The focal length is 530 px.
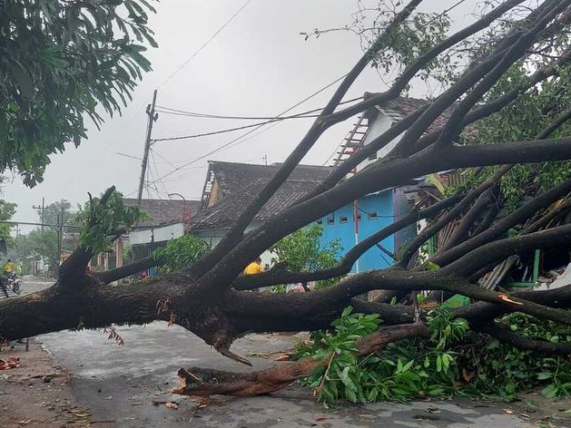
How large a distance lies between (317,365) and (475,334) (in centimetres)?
206

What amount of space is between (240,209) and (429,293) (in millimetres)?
13646

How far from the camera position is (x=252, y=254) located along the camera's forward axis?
5.98m

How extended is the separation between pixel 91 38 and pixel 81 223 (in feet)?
7.21

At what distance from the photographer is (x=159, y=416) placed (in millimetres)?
5273

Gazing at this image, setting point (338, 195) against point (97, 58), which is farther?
point (338, 195)

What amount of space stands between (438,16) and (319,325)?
3.94m

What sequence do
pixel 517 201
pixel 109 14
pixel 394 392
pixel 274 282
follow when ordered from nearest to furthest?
pixel 109 14 < pixel 394 392 < pixel 274 282 < pixel 517 201

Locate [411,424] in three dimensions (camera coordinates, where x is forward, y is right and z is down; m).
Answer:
(4.81, 1.15, 1.92)

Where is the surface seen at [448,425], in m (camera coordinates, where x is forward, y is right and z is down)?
(4.77, 1.48, 1.91)

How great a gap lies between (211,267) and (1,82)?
3138 mm

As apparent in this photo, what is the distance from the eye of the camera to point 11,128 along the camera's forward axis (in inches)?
167

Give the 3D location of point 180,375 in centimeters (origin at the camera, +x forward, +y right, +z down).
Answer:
(560, -109, 169)

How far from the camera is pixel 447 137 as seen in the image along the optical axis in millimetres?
5235

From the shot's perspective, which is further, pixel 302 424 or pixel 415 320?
pixel 415 320

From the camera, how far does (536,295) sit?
18.7ft

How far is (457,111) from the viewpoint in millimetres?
5136

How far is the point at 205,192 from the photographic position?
103ft

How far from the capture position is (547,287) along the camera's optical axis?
25.9ft

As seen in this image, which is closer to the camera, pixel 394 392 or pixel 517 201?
pixel 394 392

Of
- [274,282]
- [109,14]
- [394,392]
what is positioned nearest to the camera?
[109,14]

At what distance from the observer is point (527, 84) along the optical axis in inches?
222

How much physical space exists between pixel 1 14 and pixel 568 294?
226 inches
